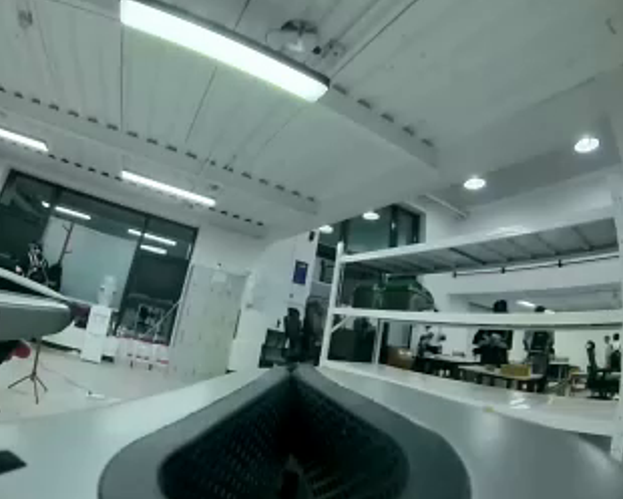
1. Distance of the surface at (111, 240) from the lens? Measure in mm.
4673
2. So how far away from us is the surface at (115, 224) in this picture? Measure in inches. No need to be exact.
186
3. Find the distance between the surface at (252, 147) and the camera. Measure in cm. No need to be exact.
306
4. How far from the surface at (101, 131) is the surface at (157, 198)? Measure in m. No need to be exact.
2.20
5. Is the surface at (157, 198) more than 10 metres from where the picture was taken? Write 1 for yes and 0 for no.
0
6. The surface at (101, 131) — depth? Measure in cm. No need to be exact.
289
